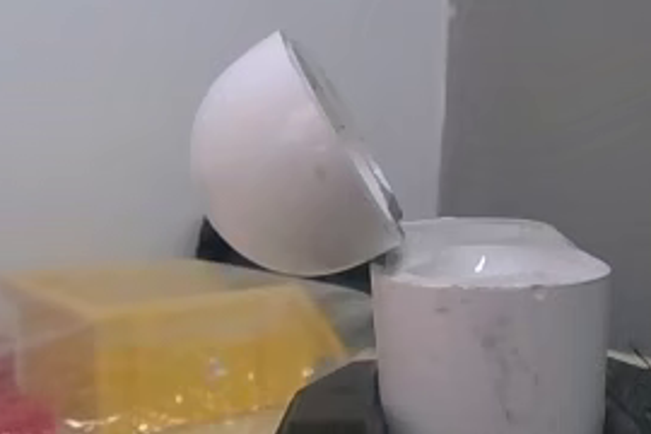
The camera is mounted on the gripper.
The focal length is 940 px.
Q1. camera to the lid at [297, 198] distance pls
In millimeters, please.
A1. That's 78 mm.

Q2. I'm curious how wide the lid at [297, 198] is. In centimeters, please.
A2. 1.4 cm

